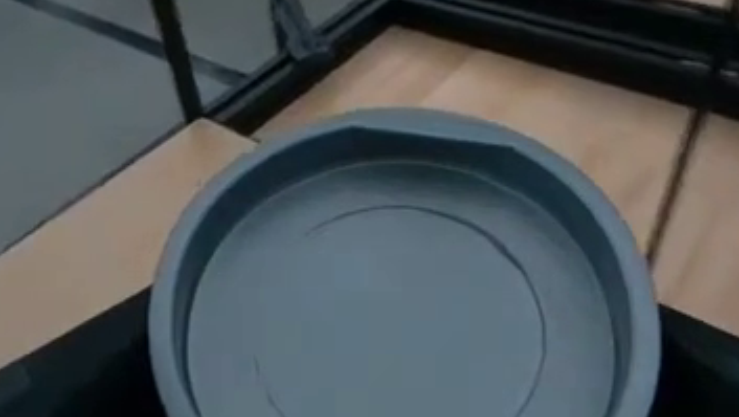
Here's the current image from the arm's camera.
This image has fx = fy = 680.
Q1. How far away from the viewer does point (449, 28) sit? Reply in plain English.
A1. Relative to the camera, point (449, 28) sits at a depth of 391mm.

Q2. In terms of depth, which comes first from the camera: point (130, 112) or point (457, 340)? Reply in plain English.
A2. Measured from the camera, the closer of point (130, 112) and point (457, 340) is point (457, 340).

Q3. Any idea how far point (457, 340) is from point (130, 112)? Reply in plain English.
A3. The vector from point (457, 340) to point (130, 112) has a length of 1982mm.

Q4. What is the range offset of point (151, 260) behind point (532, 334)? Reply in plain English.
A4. The additional distance from the camera to point (151, 260), beyond point (532, 334), is 138mm.

